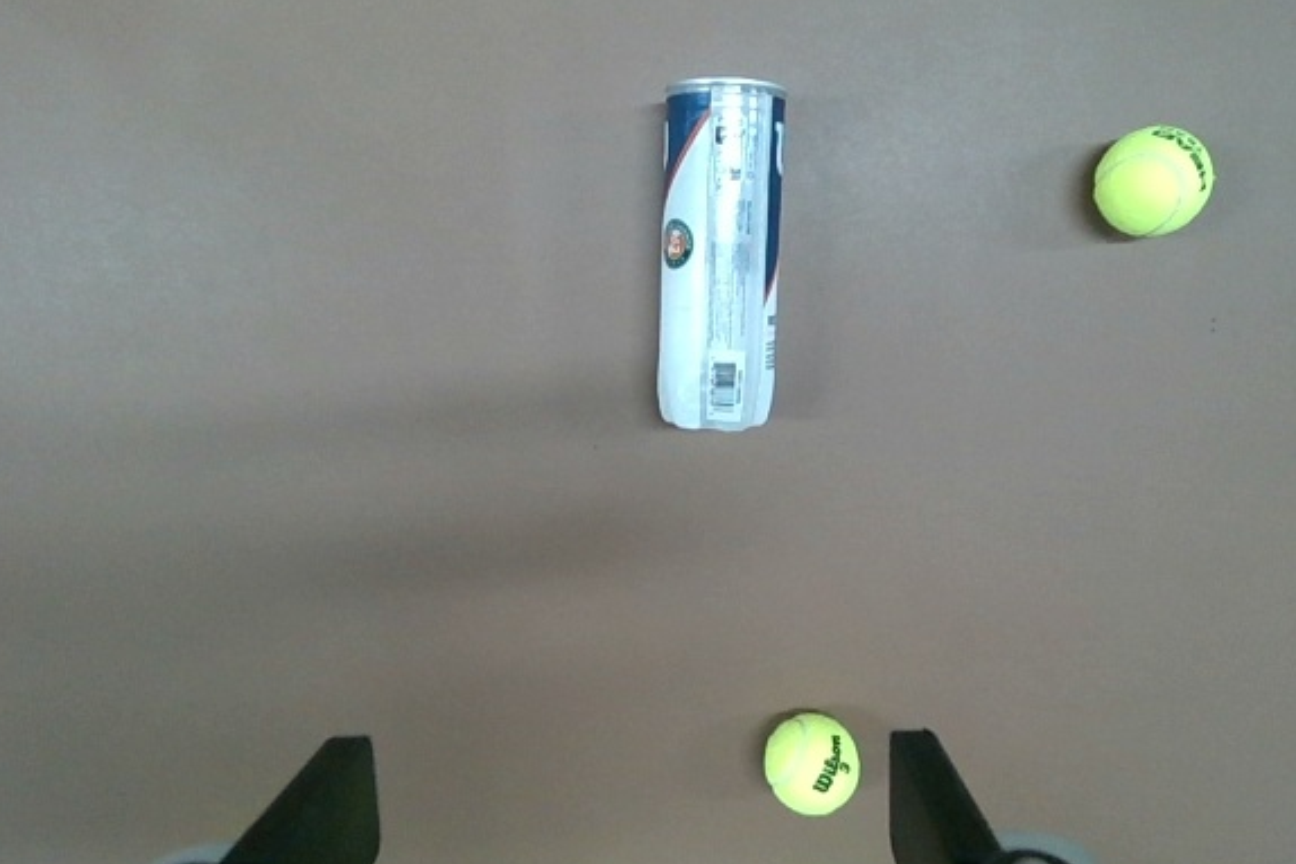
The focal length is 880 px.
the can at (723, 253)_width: 7.1 cm
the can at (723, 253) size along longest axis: 21.0 cm
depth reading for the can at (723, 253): 52.6 cm
